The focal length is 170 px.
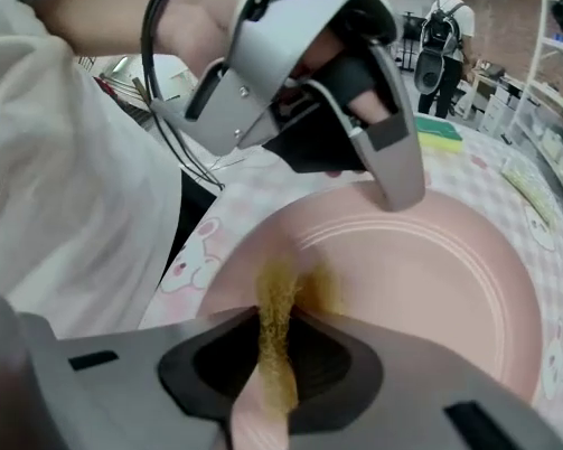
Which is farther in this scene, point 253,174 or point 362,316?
point 253,174

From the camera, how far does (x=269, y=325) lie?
75 mm

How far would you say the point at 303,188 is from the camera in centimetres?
18.8

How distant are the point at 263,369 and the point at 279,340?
0.082ft

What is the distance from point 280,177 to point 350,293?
0.490ft

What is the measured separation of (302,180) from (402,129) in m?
0.126

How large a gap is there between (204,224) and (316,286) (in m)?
0.142

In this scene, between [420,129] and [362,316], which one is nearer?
[362,316]

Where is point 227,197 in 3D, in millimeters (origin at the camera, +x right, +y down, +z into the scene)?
(-66, -34, 200)

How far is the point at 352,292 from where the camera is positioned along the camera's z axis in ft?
0.389

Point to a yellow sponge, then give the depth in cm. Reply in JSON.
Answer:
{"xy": [278, 328], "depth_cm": 7.5}

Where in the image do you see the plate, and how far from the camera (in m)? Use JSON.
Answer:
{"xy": [425, 278], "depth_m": 0.109}

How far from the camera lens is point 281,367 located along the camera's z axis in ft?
0.250

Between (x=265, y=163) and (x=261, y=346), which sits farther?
(x=265, y=163)

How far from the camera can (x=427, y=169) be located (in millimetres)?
174

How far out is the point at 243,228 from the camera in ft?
0.560

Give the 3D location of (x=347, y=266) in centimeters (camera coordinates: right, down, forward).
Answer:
(5.1, 3.2, 12.3)

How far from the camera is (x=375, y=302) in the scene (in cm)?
11.5

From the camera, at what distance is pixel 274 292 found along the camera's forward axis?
0.273 feet
